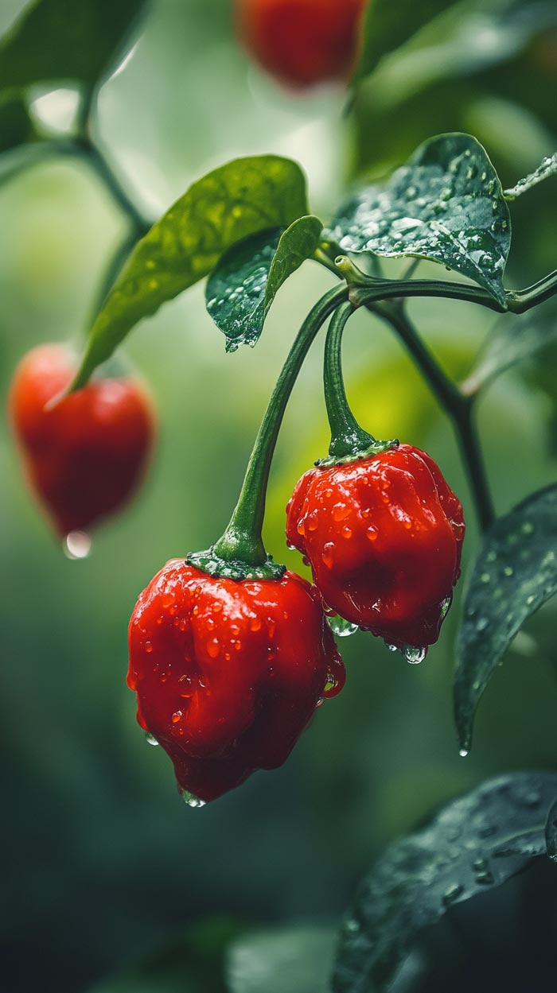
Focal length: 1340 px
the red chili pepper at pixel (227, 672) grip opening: 0.042 m
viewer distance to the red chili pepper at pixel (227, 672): 0.250 m
